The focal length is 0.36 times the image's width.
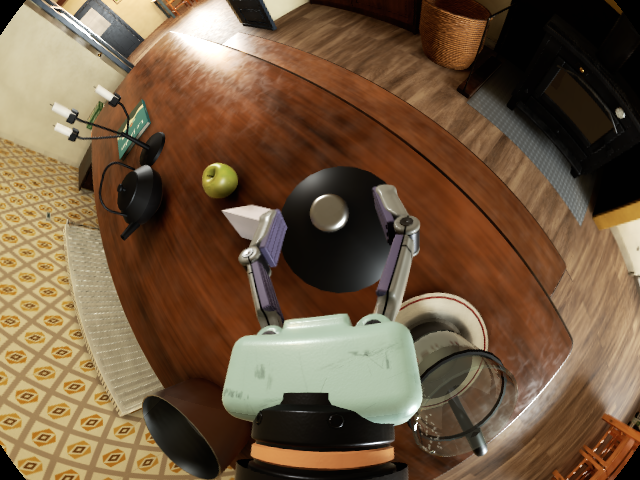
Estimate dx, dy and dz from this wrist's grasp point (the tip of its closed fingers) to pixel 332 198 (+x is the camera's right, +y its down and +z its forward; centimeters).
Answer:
(0.3, -1.3, 0.7)

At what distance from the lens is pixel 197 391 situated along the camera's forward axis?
31.1 centimetres

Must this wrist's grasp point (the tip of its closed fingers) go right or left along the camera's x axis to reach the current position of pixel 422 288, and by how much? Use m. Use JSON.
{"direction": "right", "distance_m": 0.145}

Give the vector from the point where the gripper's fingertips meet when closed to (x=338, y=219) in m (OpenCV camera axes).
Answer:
(0.007, 0.000, 0.005)

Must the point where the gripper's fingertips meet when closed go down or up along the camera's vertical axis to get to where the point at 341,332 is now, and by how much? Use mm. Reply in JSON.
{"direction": "down", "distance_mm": 36}

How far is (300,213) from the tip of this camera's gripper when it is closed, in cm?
5.2

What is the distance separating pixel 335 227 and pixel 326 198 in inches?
0.73

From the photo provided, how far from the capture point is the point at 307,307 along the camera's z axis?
1.119ft

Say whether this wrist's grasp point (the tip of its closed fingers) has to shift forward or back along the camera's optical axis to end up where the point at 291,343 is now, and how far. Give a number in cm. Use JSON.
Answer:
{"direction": "back", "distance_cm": 7.1}

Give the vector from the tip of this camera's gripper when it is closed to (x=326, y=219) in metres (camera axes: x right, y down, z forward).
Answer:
(0.000, 0.000, 0.006)

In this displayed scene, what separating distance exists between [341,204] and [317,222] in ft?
0.059

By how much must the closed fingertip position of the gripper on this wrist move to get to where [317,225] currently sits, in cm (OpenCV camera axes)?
(-0.6, 0.3, 0.8)

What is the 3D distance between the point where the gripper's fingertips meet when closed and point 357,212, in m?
0.045

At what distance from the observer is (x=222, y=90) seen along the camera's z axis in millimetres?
464

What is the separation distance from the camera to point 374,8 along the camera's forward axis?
1.166 metres

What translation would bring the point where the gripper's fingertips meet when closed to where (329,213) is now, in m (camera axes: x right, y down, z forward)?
(0.002, -0.004, 0.006)

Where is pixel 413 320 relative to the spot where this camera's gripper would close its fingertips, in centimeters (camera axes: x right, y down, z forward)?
(12.8, 12.6, 16.4)

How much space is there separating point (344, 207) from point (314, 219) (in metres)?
0.019

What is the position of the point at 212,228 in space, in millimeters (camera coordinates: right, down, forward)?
(-204, -22, 402)

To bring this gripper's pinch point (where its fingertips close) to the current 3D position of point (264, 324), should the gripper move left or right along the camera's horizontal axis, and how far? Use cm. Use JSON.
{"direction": "left", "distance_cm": 2.5}
